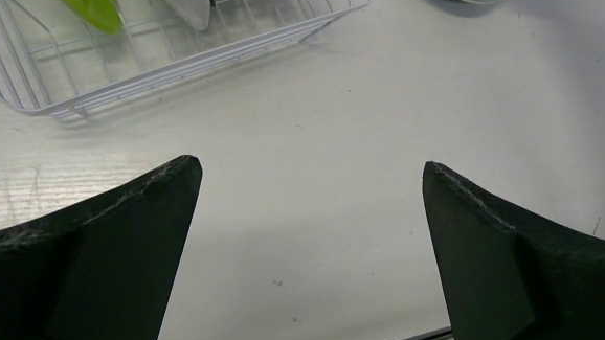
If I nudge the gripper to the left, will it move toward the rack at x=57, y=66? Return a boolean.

true

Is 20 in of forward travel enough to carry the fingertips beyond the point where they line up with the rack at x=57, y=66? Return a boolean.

true

